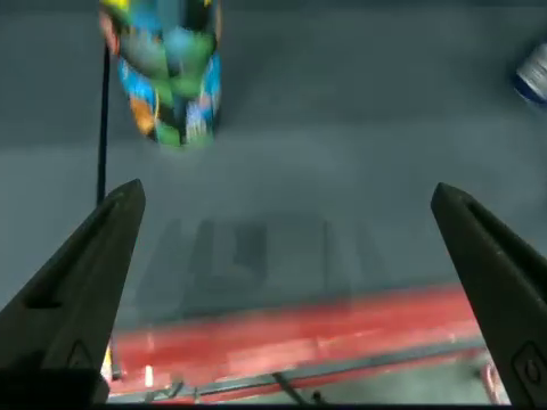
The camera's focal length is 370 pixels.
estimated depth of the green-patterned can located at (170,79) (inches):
8.5
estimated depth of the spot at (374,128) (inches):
11.9
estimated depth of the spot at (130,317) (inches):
8.3
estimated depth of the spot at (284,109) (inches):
11.9
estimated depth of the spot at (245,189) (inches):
10.3
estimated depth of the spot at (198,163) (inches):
10.6
